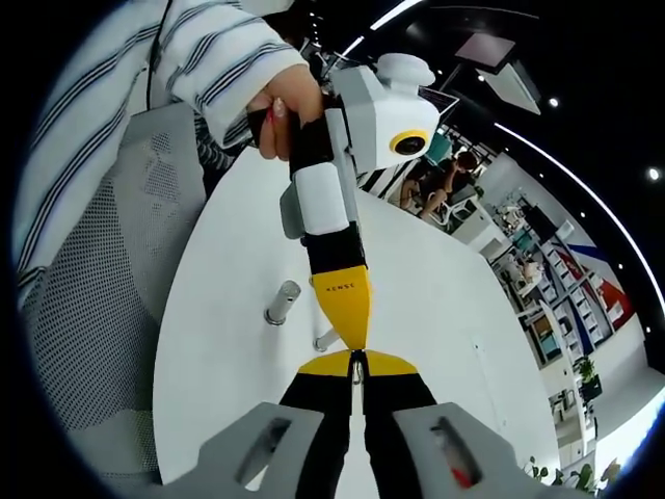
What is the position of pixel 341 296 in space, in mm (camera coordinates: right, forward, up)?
(-3, 105, -20)

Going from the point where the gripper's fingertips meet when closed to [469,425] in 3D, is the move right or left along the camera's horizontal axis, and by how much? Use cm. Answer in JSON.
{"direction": "right", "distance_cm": 3.3}

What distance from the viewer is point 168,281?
0.710ft

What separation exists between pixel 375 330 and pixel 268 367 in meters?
0.168

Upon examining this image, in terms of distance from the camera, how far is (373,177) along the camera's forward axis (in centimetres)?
90.1

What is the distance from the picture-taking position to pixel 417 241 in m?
0.609

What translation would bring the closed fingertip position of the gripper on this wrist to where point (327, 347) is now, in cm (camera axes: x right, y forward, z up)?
(-2.7, 12.5, -5.1)

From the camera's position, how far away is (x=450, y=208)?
2200mm

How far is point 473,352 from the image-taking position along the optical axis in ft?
1.334

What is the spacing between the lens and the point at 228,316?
0.209m

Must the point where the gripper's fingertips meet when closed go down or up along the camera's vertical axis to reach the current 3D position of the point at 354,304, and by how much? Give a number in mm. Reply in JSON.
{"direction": "up", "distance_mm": 38}

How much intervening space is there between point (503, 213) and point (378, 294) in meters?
4.812

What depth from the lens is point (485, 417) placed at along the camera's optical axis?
0.942ft

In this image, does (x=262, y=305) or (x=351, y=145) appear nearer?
(x=351, y=145)

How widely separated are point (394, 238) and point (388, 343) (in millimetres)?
296

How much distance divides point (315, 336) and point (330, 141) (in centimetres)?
22.1

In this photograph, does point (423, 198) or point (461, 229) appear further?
point (461, 229)

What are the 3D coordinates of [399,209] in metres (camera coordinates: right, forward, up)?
(0.172, 0.699, 0.148)

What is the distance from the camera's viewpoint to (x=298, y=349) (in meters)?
0.231

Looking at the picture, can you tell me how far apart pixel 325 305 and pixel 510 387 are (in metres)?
0.646

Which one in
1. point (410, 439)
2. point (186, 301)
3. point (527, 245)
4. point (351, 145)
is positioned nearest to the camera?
point (410, 439)

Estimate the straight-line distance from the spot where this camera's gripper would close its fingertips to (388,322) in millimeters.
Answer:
223

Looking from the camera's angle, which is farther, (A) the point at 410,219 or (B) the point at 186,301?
(A) the point at 410,219

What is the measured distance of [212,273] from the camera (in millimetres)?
230

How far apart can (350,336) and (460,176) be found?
2592mm

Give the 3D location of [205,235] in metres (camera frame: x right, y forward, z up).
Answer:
(-0.193, 0.255, 0.026)

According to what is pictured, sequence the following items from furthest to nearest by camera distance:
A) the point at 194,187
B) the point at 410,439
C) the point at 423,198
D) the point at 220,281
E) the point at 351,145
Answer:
the point at 423,198, the point at 194,187, the point at 220,281, the point at 351,145, the point at 410,439
